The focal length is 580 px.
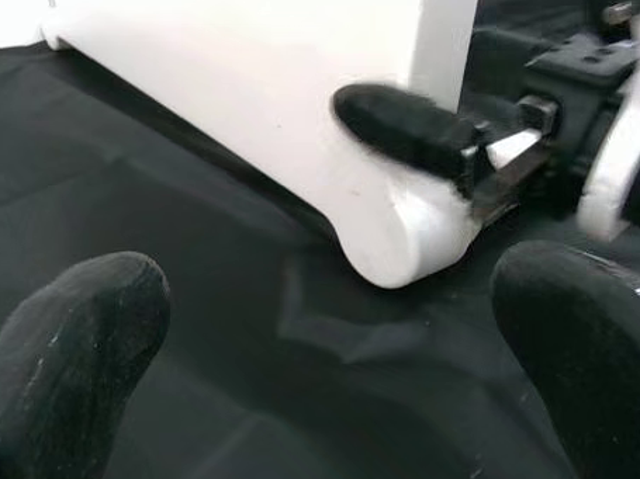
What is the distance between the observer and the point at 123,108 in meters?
0.41

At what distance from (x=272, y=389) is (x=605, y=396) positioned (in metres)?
0.17

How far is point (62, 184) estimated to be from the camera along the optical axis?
1.078 feet

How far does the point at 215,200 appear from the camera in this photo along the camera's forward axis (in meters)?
0.33

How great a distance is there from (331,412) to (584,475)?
0.494ft

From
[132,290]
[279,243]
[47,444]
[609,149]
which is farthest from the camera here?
[279,243]

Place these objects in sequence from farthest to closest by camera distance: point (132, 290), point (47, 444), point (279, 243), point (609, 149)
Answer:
point (279, 243)
point (609, 149)
point (132, 290)
point (47, 444)

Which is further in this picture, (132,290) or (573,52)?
(573,52)

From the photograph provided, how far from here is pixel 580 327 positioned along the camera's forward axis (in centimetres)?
8.1

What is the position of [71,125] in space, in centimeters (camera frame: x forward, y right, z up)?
(39.0, -17.7, 8.1)

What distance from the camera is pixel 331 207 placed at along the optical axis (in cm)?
27.9

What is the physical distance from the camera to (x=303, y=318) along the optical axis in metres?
0.26

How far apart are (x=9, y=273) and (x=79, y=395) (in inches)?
9.32

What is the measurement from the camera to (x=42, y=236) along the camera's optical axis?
0.29 meters

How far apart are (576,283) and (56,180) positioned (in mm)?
319

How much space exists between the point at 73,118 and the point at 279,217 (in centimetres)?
19.1

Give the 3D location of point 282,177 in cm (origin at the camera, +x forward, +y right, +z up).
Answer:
(30.2, -2.0, 3.3)

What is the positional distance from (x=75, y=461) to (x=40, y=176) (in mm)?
309

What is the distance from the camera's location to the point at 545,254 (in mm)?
92

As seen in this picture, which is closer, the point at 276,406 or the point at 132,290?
the point at 132,290

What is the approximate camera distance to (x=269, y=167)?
0.31 m

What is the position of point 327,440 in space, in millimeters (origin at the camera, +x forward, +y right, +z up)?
(217, 2, -74)
